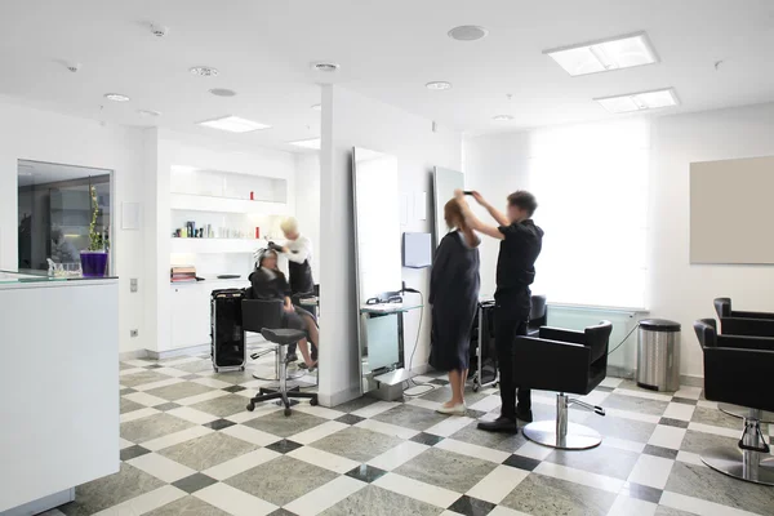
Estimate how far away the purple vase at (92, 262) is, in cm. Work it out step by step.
Edges: (81, 264), (107, 264)
Physical size: about 14.7 cm
Apparent size = 107 - 81 = 26 px
Focal length: about 540 px
Distance = focal length * physical size / apparent size = 540 * 14.7 / 26 = 305.3 cm
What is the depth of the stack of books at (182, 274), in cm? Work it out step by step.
Edges: (170, 274), (196, 272)
Physical size: about 32.1 cm
Apparent size = sqrt((196 - 170)^2 + (274 - 272)^2) = 26 px
Distance = focal length * physical size / apparent size = 540 * 32.1 / 26 = 666.7 cm
